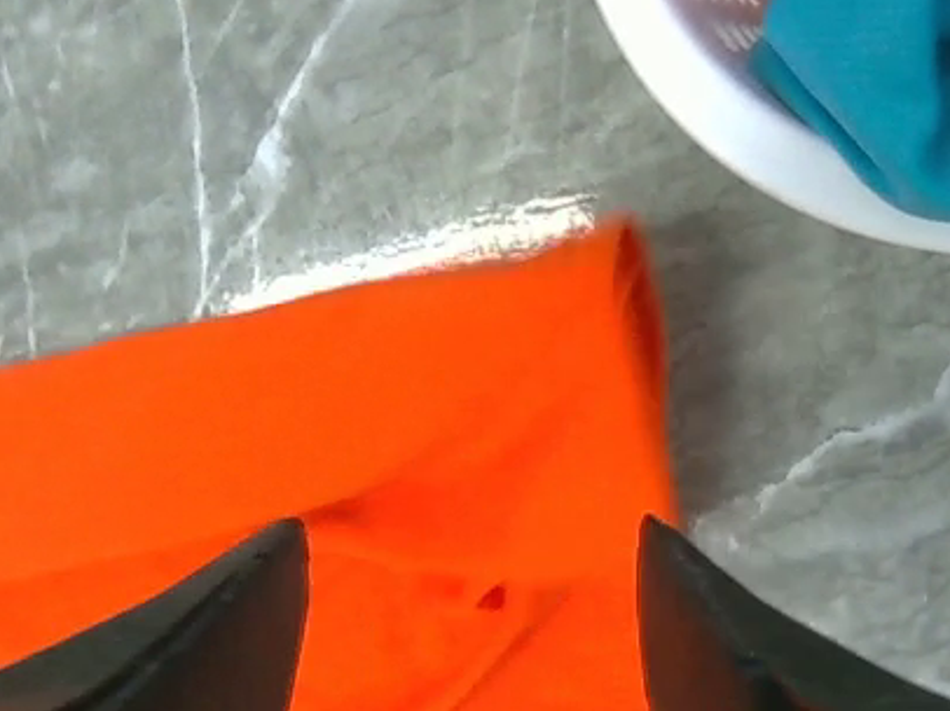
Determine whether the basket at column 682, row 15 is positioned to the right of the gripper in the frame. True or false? True
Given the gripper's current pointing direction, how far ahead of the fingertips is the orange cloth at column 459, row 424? Approximately 78 millimeters
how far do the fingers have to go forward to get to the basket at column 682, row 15 Approximately 67 millimeters
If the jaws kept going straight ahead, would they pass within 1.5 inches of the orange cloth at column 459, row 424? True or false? False
